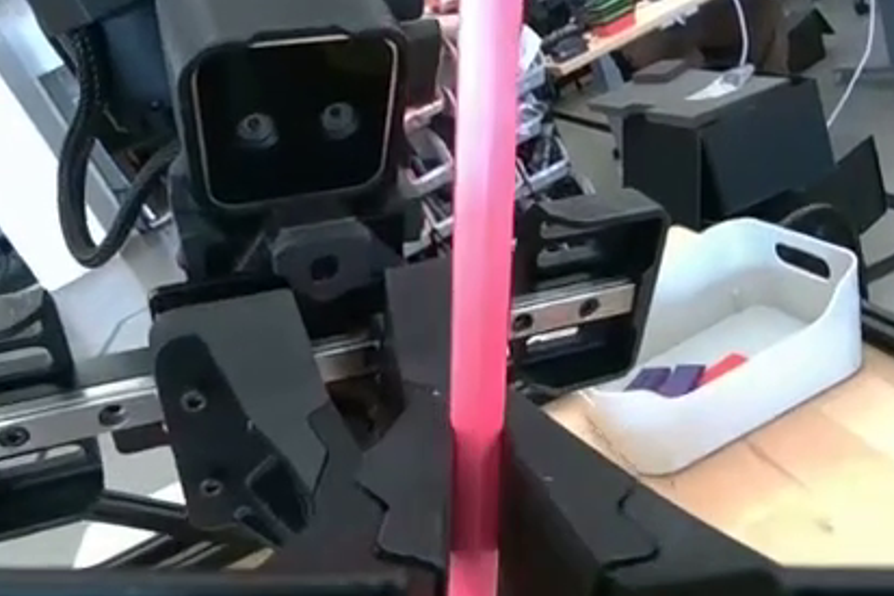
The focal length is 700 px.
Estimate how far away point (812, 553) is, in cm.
37.9
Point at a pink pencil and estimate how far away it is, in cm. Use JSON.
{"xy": [472, 345], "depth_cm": 8.5}
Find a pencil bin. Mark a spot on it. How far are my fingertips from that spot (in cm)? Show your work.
Where the fingertips would meet: pixel (464, 420), depth ≈ 10.9 cm
Pencil bin: pixel (756, 295), depth ≈ 56.5 cm
Forward = object depth - fingertip depth = 56.5 - 10.9 = 45.6 cm
Right of the fingertips ≈ 28.2 cm
Down from the fingertips ≈ -2.3 cm
Distance = √(forward² + right² + down²) = √(45.6² + 28.2² + (-2.3)²) = 53.7 cm
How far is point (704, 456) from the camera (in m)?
0.475
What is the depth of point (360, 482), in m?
0.074
